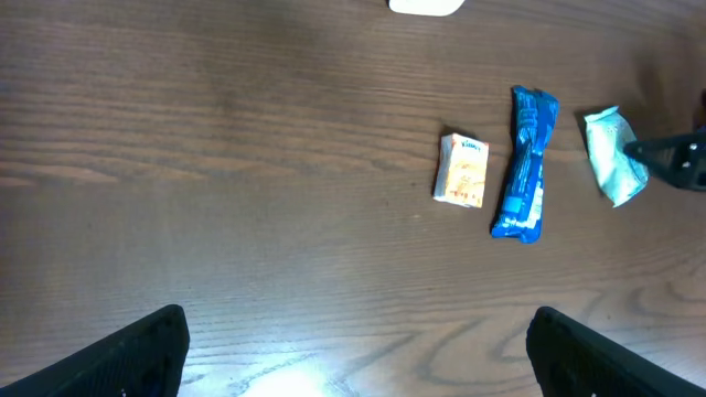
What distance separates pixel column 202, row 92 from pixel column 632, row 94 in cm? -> 60.0 cm.
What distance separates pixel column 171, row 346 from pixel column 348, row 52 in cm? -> 36.4 cm.
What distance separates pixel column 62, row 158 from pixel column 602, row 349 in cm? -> 38.7 cm.
